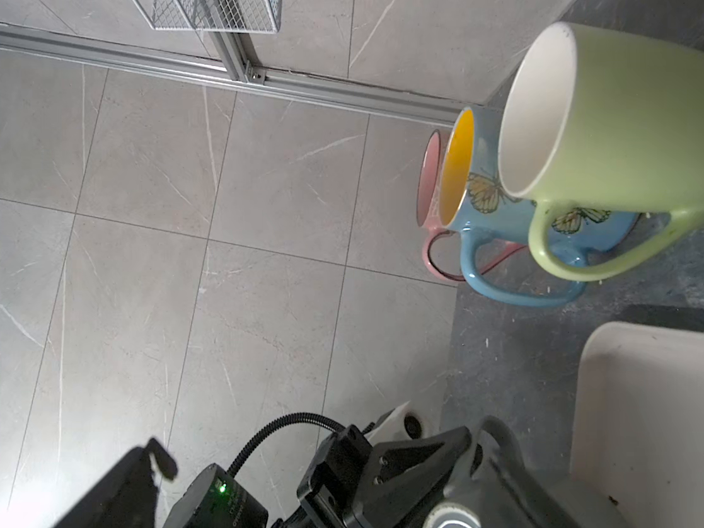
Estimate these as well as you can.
Suppose the image is cut down the middle and the two halves trade places. Would the handle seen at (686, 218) then sit in the right-hand half?
Answer: no
Which direction, right or left in the image, do you nudge the blue mug seen at (480, 210) to move it nearer the handle?
Answer: right
If a sheet were pulled sideways across the picture so it covered the blue mug seen at (480, 210) before the light green mug seen at (640, 126), which side would it come from, right or left?
Answer: left
First claim: the blue mug seen at (480, 210) is closer to the camera than the light green mug seen at (640, 126). Second claim: the light green mug seen at (640, 126) is closer to the camera than the blue mug seen at (480, 210). Which should be accepted, the second claim or the first claim?
Answer: the second claim
In image coordinates where y increases downward, which object has the bigger y value: the light green mug seen at (640, 126) or the handle?
Answer: the handle
